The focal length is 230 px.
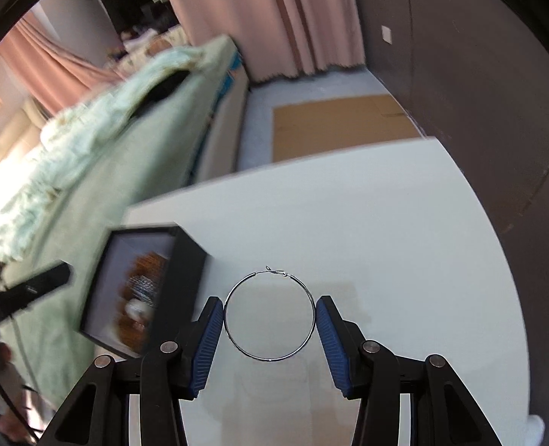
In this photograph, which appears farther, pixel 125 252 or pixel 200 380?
pixel 125 252

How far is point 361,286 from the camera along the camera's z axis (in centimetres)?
17.7

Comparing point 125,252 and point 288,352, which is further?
point 125,252

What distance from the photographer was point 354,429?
0.11m

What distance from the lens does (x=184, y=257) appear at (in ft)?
0.63

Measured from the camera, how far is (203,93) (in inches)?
25.84

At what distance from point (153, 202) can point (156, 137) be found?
23.9 centimetres

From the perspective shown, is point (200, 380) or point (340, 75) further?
point (340, 75)

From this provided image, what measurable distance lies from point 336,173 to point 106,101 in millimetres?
1213

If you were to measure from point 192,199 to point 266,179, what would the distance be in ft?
0.32

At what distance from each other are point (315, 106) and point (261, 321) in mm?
1194

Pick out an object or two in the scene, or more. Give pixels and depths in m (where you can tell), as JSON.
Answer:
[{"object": "thin silver hoop earring", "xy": [271, 360]}, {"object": "box", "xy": [184, 278], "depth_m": 0.189}, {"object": "table", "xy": [378, 229], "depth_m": 0.199}]

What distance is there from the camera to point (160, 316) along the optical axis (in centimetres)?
15.4

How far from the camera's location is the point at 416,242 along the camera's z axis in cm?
18.1

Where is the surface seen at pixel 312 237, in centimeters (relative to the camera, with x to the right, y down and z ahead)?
(3.5, 1.3, 21.4)

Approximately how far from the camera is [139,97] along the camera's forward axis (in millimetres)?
556

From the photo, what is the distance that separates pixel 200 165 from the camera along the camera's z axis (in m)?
0.61

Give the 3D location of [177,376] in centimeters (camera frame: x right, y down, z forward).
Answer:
(-3.3, 5.1, 6.2)
